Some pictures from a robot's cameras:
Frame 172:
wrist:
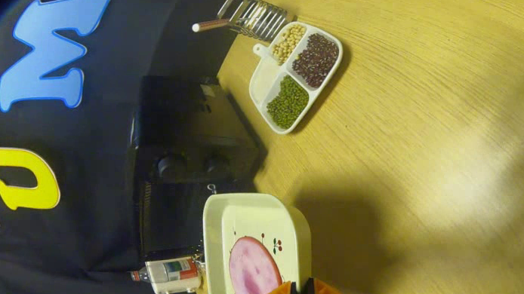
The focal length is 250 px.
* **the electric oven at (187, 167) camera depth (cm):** 31.8
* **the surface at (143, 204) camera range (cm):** 33.1
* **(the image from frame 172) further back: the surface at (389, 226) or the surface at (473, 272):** surface at (389, 226)
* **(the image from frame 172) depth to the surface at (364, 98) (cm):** 22.8
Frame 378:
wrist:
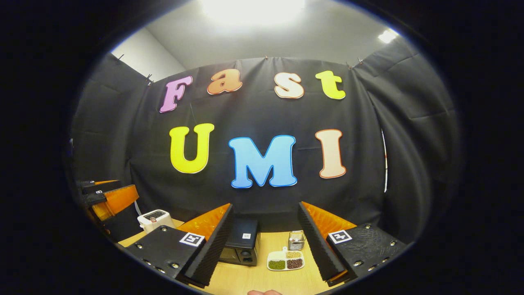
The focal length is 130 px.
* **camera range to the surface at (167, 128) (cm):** 67.3
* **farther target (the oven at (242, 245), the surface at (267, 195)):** surface at (267, 195)
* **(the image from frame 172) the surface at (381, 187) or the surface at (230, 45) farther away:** surface at (230, 45)
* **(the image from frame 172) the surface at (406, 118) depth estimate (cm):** 18.6
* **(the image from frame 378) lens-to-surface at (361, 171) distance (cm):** 58.4
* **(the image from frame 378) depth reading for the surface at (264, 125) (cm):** 65.7
